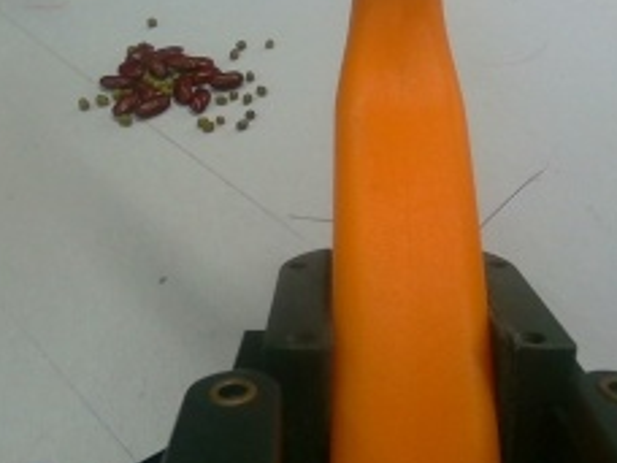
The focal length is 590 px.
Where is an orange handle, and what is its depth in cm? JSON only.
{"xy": [409, 253], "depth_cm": 8.9}
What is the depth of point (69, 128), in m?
0.257
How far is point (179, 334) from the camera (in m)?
0.196
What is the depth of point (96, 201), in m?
0.231
